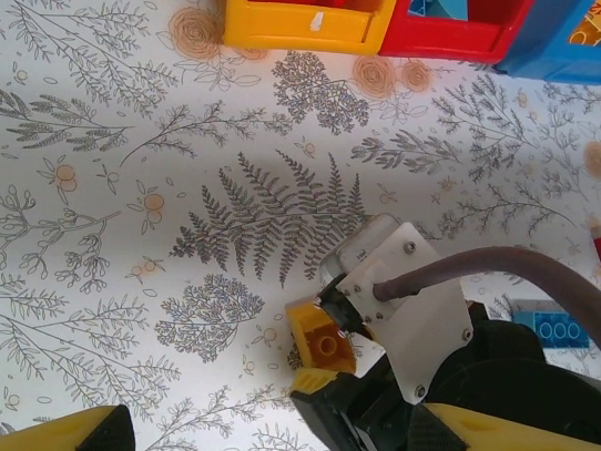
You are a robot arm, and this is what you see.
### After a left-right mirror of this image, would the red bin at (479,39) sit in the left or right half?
left

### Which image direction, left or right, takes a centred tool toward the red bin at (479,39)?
right

